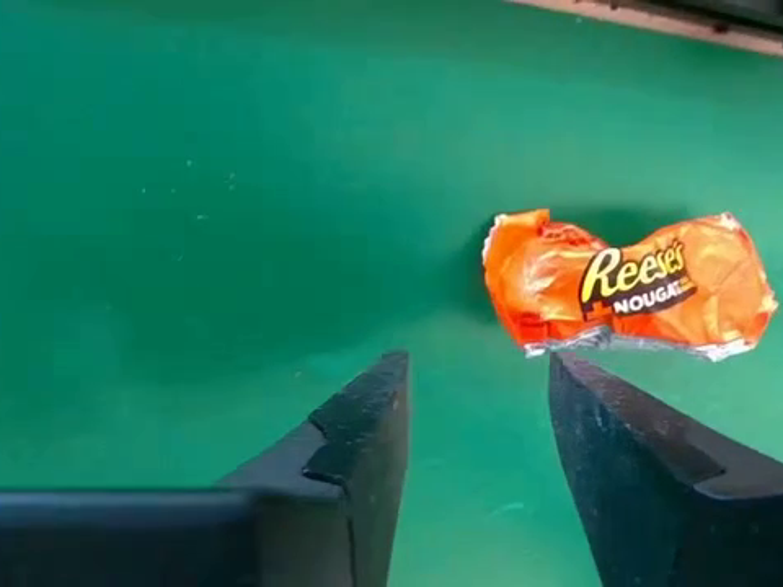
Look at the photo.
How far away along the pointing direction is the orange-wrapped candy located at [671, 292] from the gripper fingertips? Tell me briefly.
1.6 centimetres from the fingertips.
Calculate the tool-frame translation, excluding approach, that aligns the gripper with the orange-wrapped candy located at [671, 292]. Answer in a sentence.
Translate 4.1 centimetres right and 1.4 centimetres up.
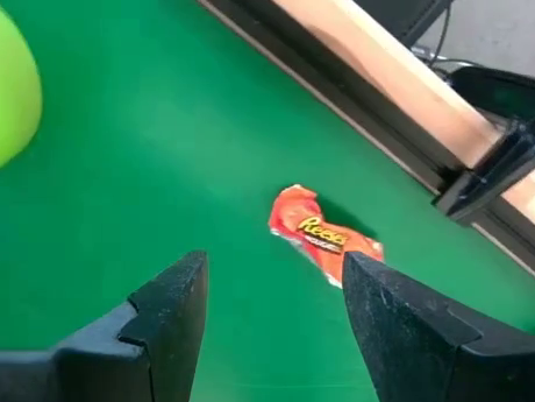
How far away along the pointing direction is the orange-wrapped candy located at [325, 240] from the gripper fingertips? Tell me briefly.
10.4 centimetres from the fingertips.
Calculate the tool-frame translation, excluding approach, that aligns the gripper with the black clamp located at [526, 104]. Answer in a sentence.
Translate 13.4 centimetres right and 3.8 centimetres up.
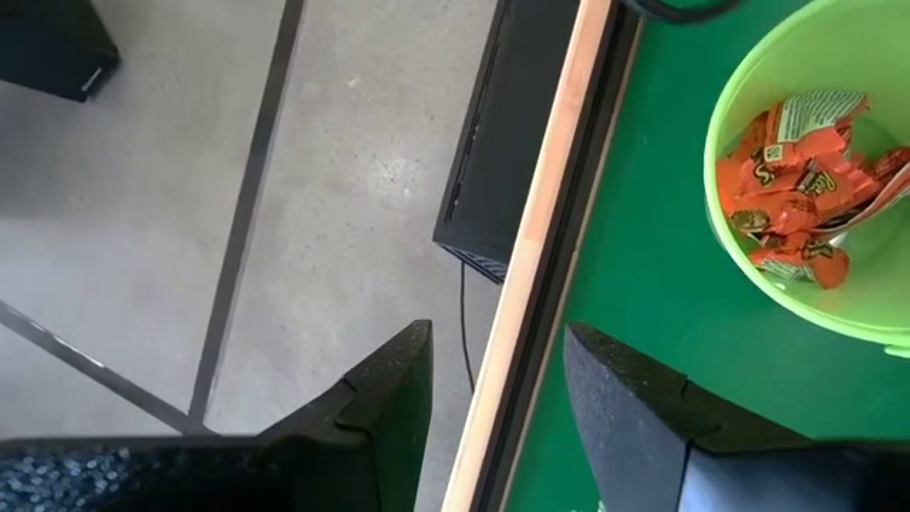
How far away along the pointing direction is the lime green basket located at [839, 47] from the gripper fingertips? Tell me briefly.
13.7 centimetres from the fingertips.
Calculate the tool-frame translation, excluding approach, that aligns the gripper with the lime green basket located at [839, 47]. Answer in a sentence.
Translate 16.6 centimetres right and 7.6 centimetres up.
